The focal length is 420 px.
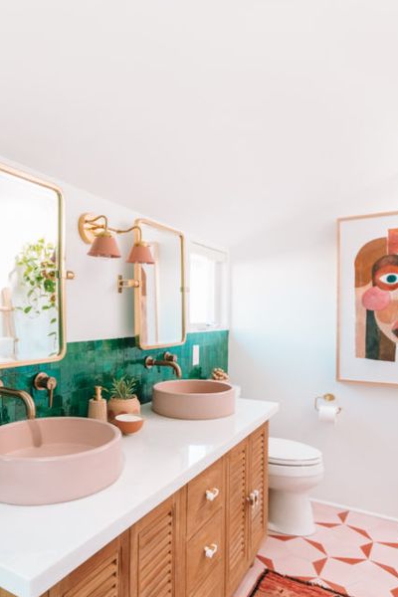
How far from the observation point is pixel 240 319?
10.5 feet

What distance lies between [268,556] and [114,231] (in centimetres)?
186

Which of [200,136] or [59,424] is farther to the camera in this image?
[200,136]

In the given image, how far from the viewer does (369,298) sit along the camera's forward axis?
2745 millimetres

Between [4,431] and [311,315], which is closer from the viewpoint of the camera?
[4,431]

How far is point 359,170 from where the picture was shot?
8.48 ft

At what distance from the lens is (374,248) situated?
2.75 m

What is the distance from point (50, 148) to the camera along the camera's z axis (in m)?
1.54

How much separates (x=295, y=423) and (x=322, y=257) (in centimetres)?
116

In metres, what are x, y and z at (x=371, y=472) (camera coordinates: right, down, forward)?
(1.11, 1.12, 2.74)

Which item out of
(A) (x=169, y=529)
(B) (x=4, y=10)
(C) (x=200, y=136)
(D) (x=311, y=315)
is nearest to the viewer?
(B) (x=4, y=10)

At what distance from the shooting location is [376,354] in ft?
8.90

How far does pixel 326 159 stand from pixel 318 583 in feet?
7.01

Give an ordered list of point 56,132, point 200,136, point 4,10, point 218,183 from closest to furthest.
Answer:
point 4,10
point 56,132
point 200,136
point 218,183

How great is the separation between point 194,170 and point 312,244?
4.01ft

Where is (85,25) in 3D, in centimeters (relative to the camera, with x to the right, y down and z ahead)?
(-30, -70, 114)

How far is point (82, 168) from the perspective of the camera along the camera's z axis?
1.71 m

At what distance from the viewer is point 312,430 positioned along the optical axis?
2913 millimetres

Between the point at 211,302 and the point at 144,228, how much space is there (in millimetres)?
1070

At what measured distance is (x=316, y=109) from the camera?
1.87 meters

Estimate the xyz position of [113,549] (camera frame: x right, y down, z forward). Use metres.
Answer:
(-0.21, 0.62, 0.99)

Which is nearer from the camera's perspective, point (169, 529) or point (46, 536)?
point (46, 536)

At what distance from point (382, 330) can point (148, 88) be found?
6.56ft
